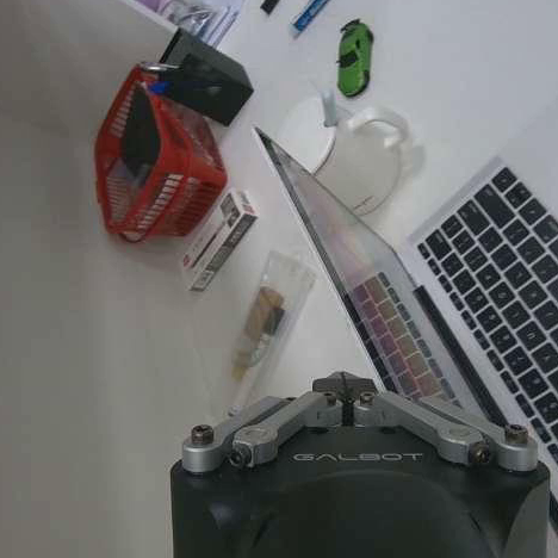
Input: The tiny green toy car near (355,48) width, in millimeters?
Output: Roughly 35 millimeters.
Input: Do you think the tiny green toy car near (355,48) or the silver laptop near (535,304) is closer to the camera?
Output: The silver laptop is closer to the camera.
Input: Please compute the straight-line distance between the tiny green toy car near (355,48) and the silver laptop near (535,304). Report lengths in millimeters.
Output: Best guess: 341 millimeters.
